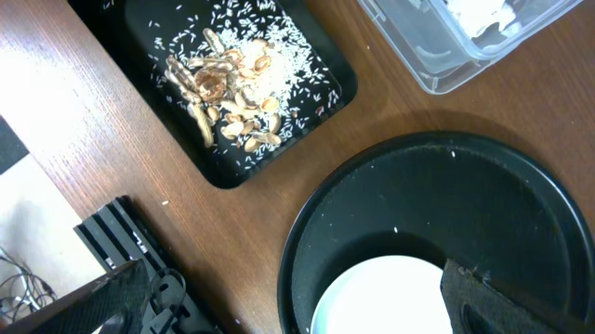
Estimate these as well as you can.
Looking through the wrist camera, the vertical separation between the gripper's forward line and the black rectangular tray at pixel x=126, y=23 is 2.8 in up.
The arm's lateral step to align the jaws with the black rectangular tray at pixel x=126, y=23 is 7.7 in to the left.
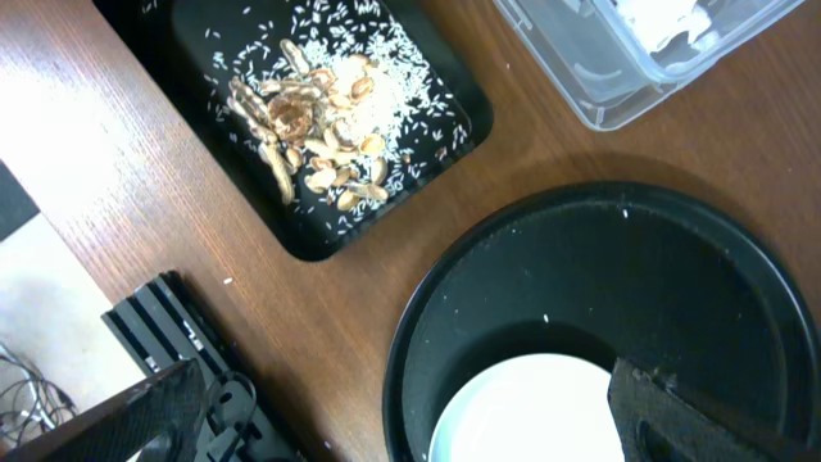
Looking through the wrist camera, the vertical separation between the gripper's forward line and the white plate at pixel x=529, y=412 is 8.8 in down.
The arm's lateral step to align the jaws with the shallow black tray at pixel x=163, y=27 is 8.0 in to the left.
